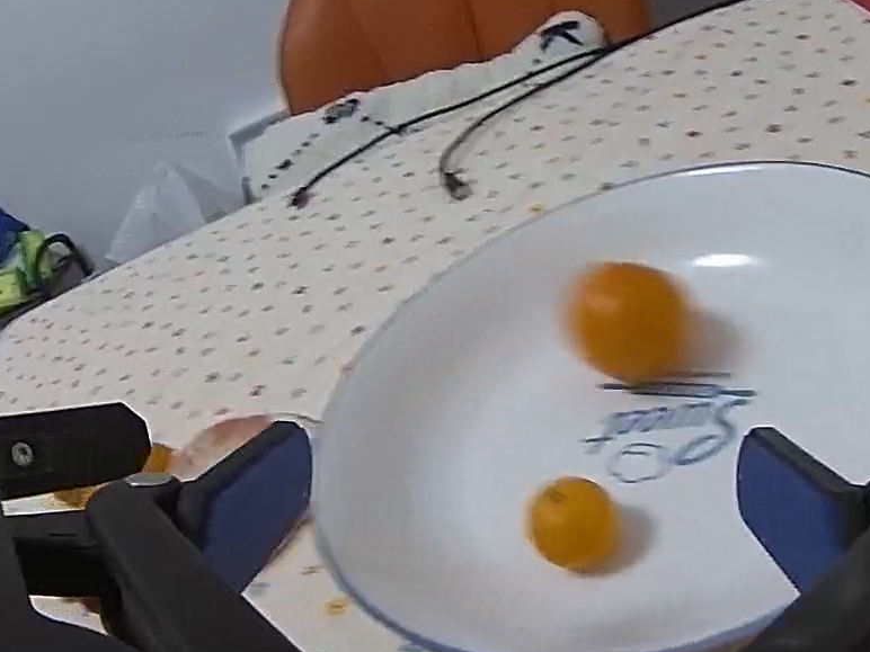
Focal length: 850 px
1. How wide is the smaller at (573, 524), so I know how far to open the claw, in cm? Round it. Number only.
3
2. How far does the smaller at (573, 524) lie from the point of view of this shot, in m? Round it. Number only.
0.21
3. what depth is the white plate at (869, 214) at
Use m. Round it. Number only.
0.26
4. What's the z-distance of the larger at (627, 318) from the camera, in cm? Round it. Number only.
26
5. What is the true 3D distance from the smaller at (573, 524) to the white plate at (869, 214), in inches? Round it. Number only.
5
